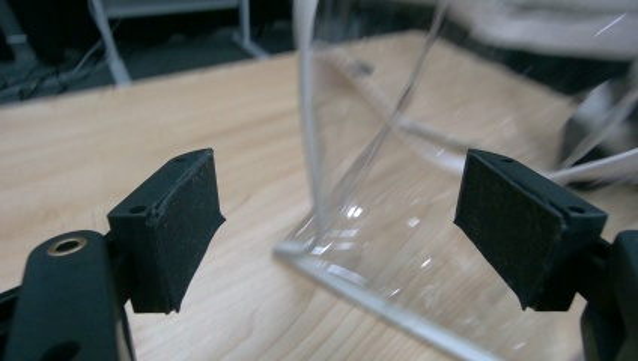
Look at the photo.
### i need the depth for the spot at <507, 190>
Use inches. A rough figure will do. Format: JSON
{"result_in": 3}

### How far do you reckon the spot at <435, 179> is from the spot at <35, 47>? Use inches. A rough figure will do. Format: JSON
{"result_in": 81}

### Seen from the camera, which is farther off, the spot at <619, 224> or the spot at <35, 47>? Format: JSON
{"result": "spot at <35, 47>"}

